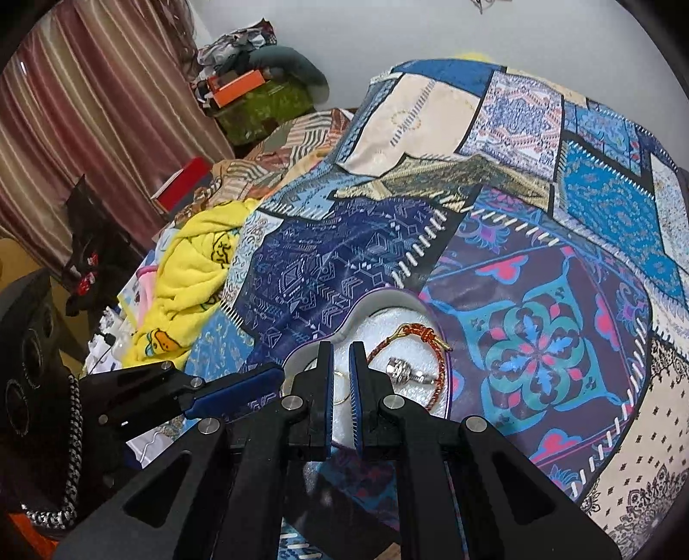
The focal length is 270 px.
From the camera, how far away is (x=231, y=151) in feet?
4.915

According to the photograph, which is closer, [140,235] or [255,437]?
[255,437]

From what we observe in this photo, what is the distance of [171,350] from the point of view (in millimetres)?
360

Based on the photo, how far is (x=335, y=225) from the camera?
24.5 cm

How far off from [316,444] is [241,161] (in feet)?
3.033

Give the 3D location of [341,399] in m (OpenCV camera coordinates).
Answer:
(0.003, 0.064, 0.140)

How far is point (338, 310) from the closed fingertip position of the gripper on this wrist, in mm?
68

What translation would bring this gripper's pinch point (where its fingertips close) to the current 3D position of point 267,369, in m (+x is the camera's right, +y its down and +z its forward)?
(-0.037, 0.008, 0.004)

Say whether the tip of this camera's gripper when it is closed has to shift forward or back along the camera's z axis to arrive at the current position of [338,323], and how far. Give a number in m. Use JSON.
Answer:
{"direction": "forward", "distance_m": 0.061}

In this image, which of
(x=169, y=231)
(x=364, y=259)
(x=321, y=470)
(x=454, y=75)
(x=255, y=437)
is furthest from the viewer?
(x=169, y=231)

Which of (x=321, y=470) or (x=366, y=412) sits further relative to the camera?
(x=321, y=470)

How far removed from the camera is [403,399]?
0.077 m

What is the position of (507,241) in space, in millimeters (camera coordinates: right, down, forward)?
(127, -32, 165)

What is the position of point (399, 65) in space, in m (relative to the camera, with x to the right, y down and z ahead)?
(0.145, -0.495, 0.435)

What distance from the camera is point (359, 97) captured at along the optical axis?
1245 mm

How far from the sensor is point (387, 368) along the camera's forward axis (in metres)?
0.136

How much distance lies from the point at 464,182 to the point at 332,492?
0.899 feet

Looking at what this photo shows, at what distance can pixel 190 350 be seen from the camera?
36.7 centimetres

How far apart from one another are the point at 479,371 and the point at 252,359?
0.164 meters

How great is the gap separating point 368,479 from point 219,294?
34.9 cm

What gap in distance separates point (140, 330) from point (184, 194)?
2.521 ft

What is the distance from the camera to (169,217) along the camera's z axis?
91.7 cm

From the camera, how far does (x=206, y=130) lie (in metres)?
1.335

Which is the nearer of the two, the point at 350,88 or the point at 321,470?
the point at 321,470

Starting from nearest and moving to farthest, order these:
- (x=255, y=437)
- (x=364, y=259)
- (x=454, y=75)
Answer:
(x=255, y=437) < (x=364, y=259) < (x=454, y=75)

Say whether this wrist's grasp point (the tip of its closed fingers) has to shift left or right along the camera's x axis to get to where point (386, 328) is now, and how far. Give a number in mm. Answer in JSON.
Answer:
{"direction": "right", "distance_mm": 29}

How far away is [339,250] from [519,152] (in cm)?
35.3
